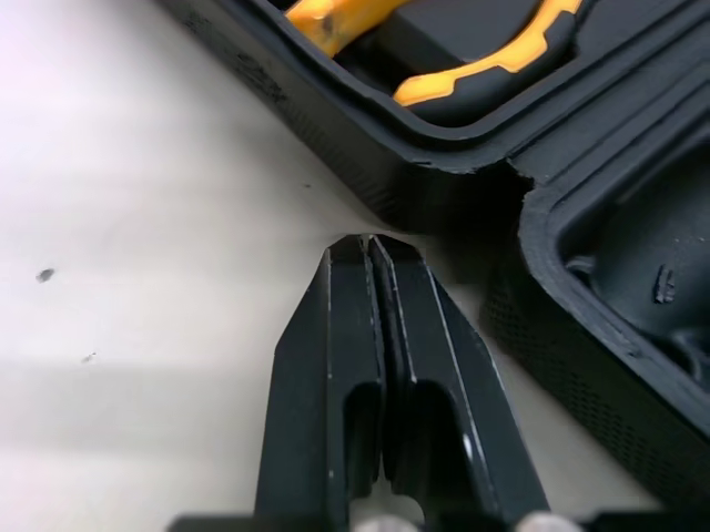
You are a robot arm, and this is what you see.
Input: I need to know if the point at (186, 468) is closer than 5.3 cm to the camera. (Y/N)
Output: N
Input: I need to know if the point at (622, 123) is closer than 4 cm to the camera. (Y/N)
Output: N
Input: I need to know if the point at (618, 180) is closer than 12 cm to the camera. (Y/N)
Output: Y
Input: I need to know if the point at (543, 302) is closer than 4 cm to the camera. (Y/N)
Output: N
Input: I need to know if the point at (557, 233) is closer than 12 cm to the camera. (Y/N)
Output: Y
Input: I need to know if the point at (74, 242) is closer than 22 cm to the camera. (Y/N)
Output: Y
